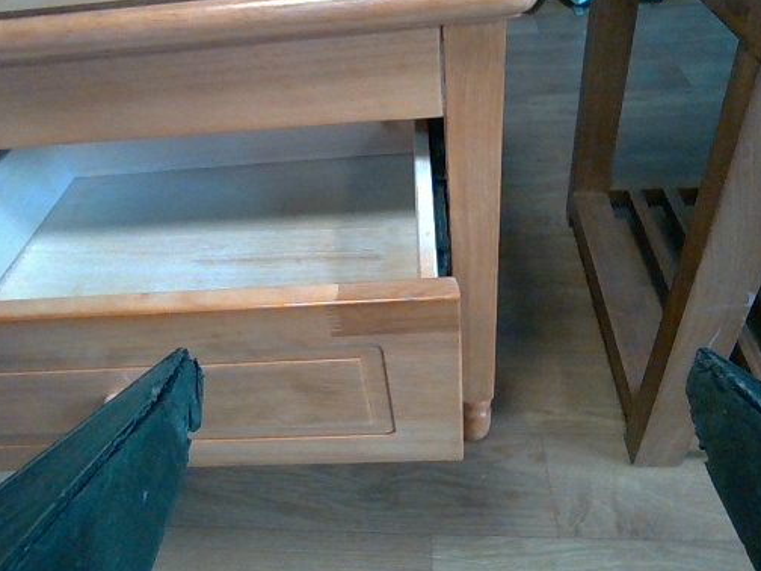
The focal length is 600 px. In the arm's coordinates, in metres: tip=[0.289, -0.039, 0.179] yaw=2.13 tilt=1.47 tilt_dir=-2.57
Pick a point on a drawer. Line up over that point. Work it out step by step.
Drawer: at (271, 253)
Where the gripper would land: below the image
Error right in the image ≈ -0.119 m
Error up in the image ≈ 0.302 m
Image right, in the arm's axes = (cos(yaw), sin(yaw)) = (cos(2.13), sin(2.13)) = (-0.531, 0.848)
Image up, in the arm's axes = (-sin(yaw), cos(yaw)) = (-0.848, -0.531)
Move = error right × image right + error up × image up = -0.119 × (-0.531, 0.848) + 0.302 × (-0.848, -0.531) = (-0.193, -0.261) m
Target = tip + move = (0.289, -0.039) + (-0.193, -0.261) = (0.096, -0.300) m
Distance to move = √((-0.193)² + (-0.261)²) = 0.325 m
Lined up before the move (within 0.02 m)? 0.325 ≥ 0.02, so no
